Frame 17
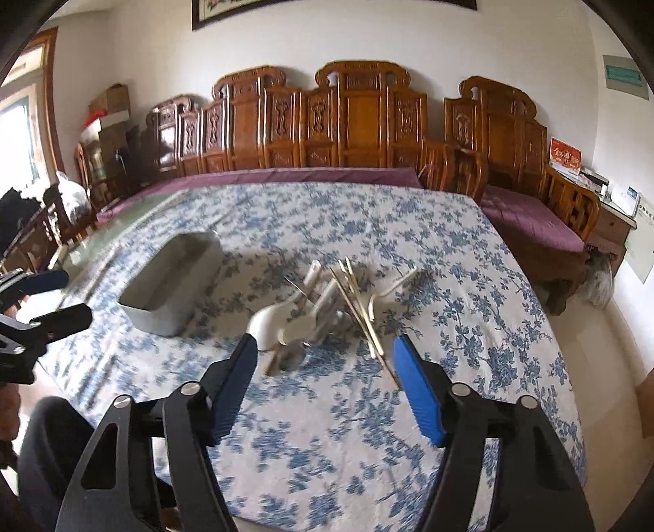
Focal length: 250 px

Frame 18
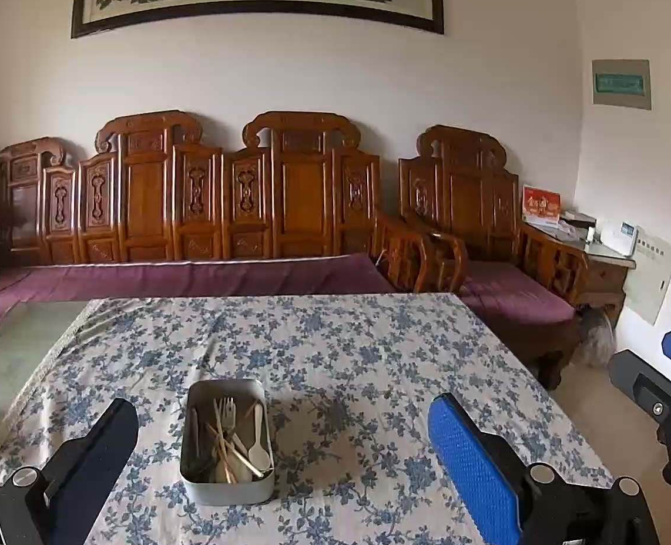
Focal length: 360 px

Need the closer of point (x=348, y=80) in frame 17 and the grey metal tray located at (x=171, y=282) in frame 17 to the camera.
the grey metal tray located at (x=171, y=282) in frame 17
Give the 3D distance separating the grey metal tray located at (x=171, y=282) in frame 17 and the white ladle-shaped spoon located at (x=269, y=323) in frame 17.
24.2 centimeters
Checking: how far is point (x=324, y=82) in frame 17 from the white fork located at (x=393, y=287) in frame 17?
131.4 centimeters
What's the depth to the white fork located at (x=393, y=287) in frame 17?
37.1 centimeters
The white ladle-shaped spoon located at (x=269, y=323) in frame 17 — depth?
30.2 centimeters
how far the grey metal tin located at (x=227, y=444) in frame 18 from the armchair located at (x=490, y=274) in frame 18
139.0 centimeters
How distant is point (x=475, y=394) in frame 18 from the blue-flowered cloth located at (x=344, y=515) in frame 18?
37.0 centimeters
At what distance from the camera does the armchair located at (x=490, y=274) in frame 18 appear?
152.7 centimeters
